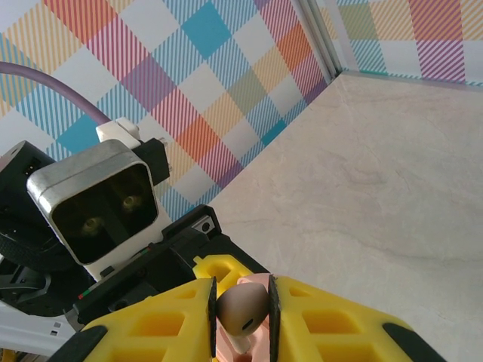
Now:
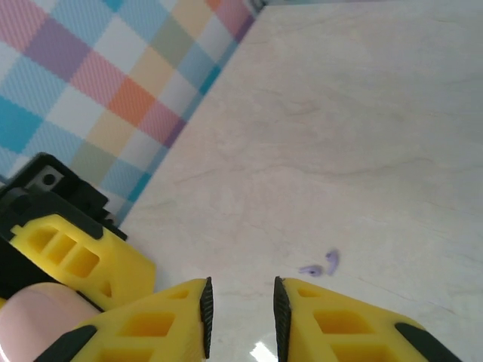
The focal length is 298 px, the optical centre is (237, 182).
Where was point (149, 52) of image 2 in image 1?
[225, 97]
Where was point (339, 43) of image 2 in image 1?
[415, 122]
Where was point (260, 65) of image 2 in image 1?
[328, 128]
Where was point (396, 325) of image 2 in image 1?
on the gripper
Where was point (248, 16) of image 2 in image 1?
[321, 81]
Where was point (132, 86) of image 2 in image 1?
[202, 124]
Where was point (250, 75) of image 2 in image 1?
[316, 135]
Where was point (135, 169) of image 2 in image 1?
[185, 201]
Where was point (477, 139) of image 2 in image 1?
out of view
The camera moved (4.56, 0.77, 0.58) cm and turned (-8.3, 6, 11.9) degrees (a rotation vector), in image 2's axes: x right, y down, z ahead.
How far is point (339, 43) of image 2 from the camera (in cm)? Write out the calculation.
Same point in image 1: (415, 122)
Lens distortion: small
Corrected for the turn = (415, 122) rotated by (8.3, -6, -11.9) degrees = (362, 47)
Shift in x = 362 - 339 = 23 px
Pixels from centre = 362 - 237 = 125 px
Depth = (focal length × move right - pixels from centre × move ahead) / shift = (298 × 4.56 - 125 × 0.58) / 23 = (1358.88 - 72.5) / 23 = 1286.38 / 23 = 55.9 cm
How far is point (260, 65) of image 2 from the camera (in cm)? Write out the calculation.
Same point in image 1: (328, 128)
Lens distortion: small
Corrected for the turn = (328, 128) rotated by (8.3, -6, -11.9) degrees = (280, 69)
Shift in x = 280 - 260 = 20 px
Pixels from centre = 280 - 237 = 43 px
Depth = (focal length × move right - pixels from centre × move ahead) / shift = (298 × 4.56 - 43 × 0.58) / 20 = (1358.88 - 24.94) / 20 = 1333.94 / 20 = 66.7 cm
